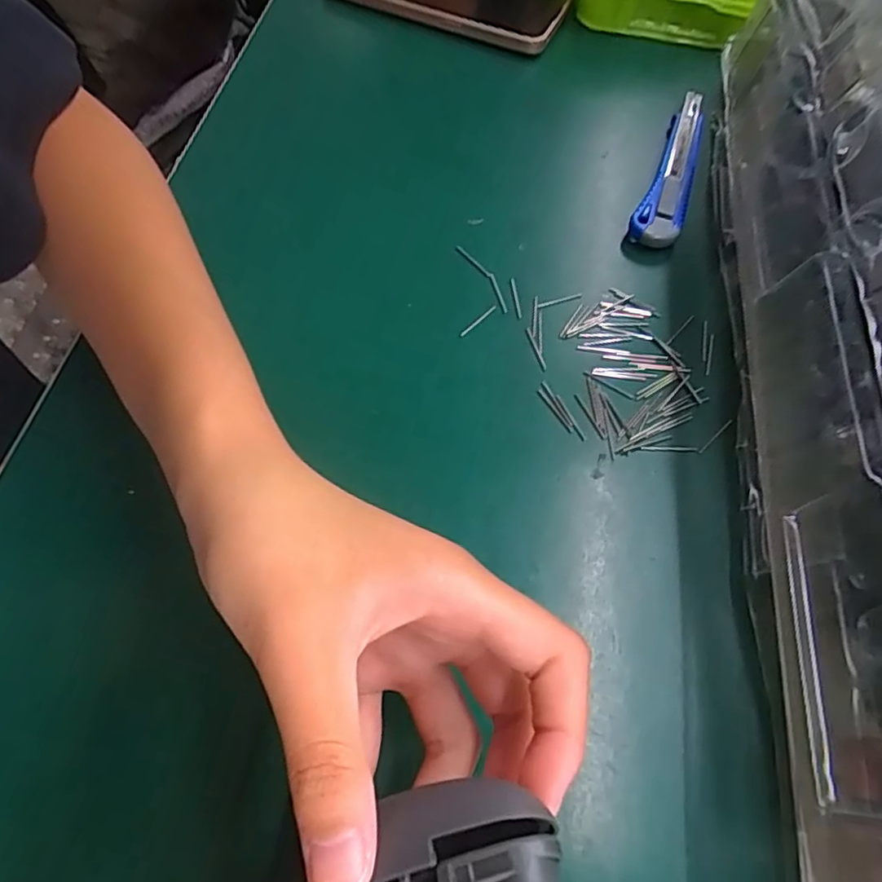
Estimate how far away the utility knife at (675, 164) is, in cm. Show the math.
Opposite edges: (703, 96), (639, 246)
True size across the line of sight ≈ 9.0 cm
Size in pixels = √((703 - 639)² + (246 - 96)²) = 163 px
Focal length ≈ 610 px
Distance = focal length × true size / size in pixels = 610 × 9.0 / 163 = 33.7 cm
